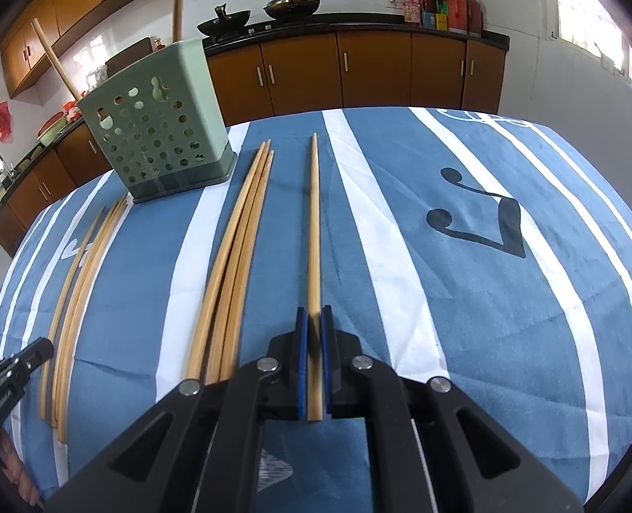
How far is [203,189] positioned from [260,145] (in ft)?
0.258

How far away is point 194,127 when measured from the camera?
0.581 ft

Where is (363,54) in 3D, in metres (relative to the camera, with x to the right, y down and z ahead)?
(0.246, -1.028, 0.965)

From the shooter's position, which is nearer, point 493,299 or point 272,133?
point 493,299

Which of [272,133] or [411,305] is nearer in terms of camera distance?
[411,305]

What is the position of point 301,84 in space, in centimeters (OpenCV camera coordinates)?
(-7.2, -87.9, 107.4)

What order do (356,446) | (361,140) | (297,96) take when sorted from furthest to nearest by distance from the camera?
(297,96)
(361,140)
(356,446)

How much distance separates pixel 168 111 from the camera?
0.522ft

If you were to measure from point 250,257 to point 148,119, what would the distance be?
159 millimetres

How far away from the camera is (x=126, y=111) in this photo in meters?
0.145

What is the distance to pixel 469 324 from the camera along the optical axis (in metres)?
0.117

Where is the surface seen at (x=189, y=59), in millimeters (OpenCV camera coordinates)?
(-98, -153, 132)

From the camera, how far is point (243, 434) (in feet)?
0.154

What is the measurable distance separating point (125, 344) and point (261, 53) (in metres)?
1.302

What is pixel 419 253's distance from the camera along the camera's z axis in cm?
15.1

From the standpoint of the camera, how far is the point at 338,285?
0.143 m

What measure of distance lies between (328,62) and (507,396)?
1384mm

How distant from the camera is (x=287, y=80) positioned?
1.042 m

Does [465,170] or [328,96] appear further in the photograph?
[328,96]

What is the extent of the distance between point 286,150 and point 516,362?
0.268 m

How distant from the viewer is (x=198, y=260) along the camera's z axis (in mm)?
166

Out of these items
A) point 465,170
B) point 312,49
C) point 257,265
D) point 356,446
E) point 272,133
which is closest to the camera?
point 356,446

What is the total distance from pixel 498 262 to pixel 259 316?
0.157m
